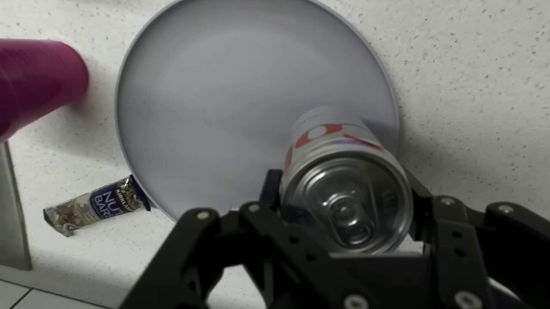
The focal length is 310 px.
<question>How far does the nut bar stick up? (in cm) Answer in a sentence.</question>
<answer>In this pose, the height of the nut bar is 1.9 centimeters.</answer>
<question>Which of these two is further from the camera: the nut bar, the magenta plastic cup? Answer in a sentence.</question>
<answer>In this photo, of the nut bar and the magenta plastic cup, the more distant one is the nut bar.</answer>
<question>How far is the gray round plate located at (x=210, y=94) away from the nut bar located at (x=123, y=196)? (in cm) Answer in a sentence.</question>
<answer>In the real scene, the gray round plate located at (x=210, y=94) and the nut bar located at (x=123, y=196) are separated by 15.3 centimeters, point to point.</answer>
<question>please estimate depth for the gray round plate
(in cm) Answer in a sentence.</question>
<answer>The camera sees the gray round plate at a depth of 29.2 centimeters.</answer>
